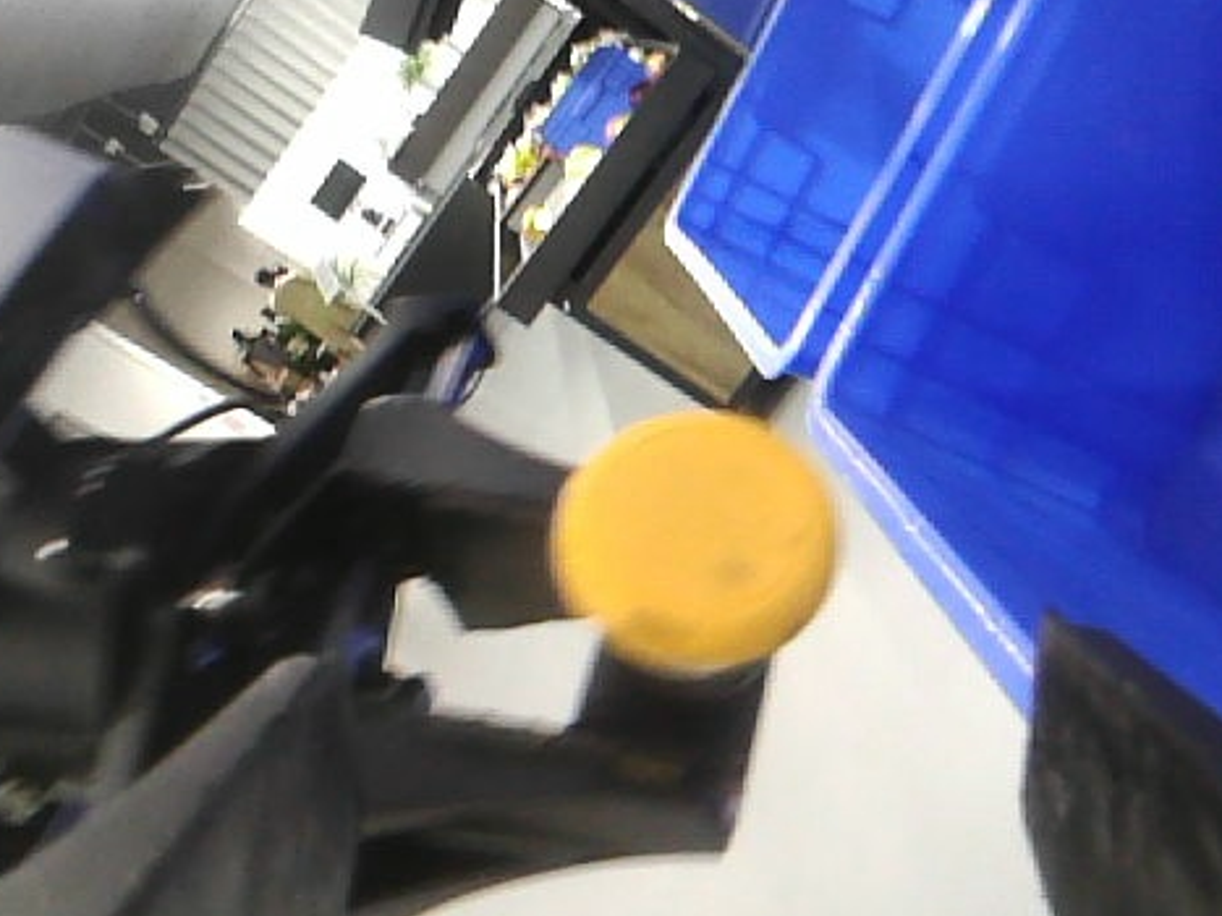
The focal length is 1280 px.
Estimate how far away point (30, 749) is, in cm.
19.2
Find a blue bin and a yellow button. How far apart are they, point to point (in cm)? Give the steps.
Blue bin: at (1105, 412), depth ≈ 54.6 cm
Yellow button: at (692, 532), depth ≈ 17.3 cm
Offset across the image ≈ 17.9 cm
Depth offset = 54.6 - 17.3 = 37.3 cm
Straight-line distance = √(offset across the image² + depth offset²) = √(17.9² + 37.3²) = 41.4 cm
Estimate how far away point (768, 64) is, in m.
0.93
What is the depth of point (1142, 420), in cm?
54.9
